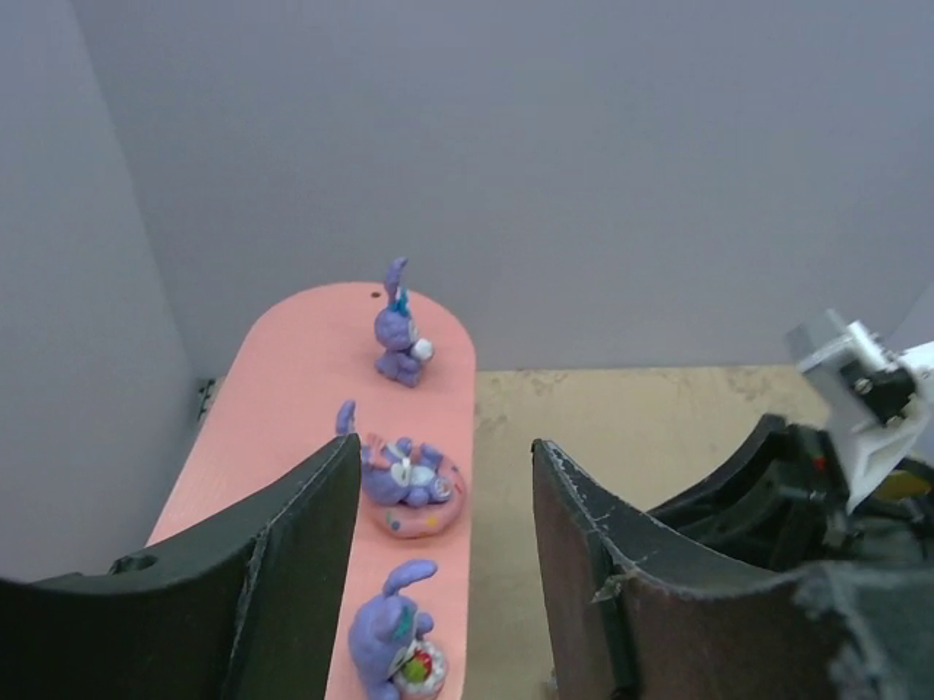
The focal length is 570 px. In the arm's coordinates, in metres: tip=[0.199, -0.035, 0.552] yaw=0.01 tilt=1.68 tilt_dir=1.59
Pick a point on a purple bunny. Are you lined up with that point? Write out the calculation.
Purple bunny: at (387, 630)
Where the gripper would land if lowered straight down: (430, 678)
Gap right in the picture ≈ -0.019 m
Gap up in the picture ≈ 0.004 m
Picture right, in the arm's axes = (cos(yaw), sin(yaw)) = (cos(0.01), sin(0.01)) = (1.000, 0.010)
Picture up, in the arm's axes = (-sin(yaw), cos(yaw)) = (-0.010, 1.000)
Move = gap right × picture right + gap up × picture up = -0.019 × (1.000, 0.010) + 0.004 × (-0.010, 1.000) = (-0.019, 0.004) m
Goal = tip + move = (0.199, -0.035) + (-0.019, 0.004) = (0.180, -0.031) m
Length of the move = √((-0.019)² + 0.004²) = 0.019 m
Lined up (within 0.02 m)? 0.019 < 0.02, so yes
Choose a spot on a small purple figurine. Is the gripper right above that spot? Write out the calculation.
Small purple figurine: at (406, 353)
Where the gripper would land if lowered straight down: (430, 678)
Gap right in the picture ≈ -0.029 m
Gap up in the picture ≈ 0.210 m
Picture right, in the arm's axes = (cos(yaw), sin(yaw)) = (cos(0.01), sin(0.01)) = (1.000, 0.010)
Picture up, in the arm's axes = (-sin(yaw), cos(yaw)) = (-0.010, 1.000)
Move = gap right × picture right + gap up × picture up = -0.029 × (1.000, 0.010) + 0.210 × (-0.010, 1.000) = (-0.031, 0.210) m
Goal = tip + move = (0.199, -0.035) + (-0.031, 0.210) = (0.168, 0.175) m
Length of the move = √((-0.031)² + 0.210²) = 0.212 m
Lined up (within 0.02 m)? 0.212 ≥ 0.02, so no
